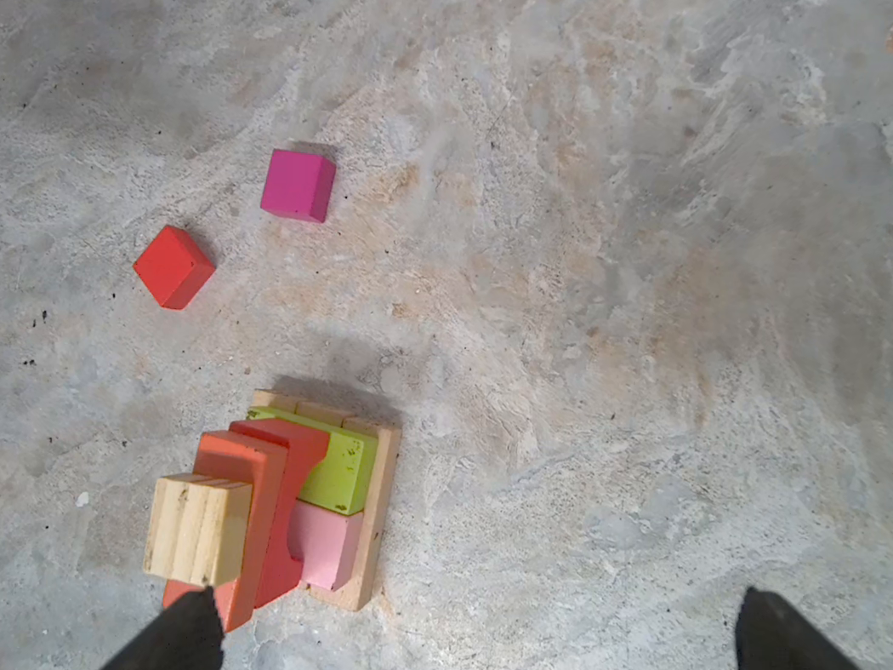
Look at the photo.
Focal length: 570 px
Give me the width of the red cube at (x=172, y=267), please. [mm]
35 millimetres.
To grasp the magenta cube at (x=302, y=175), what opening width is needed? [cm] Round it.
3 centimetres.
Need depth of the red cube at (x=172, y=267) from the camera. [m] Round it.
0.30 metres.
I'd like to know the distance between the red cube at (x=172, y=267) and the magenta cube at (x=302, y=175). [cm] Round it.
8 centimetres.
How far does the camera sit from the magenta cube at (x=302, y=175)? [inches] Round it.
11 inches.
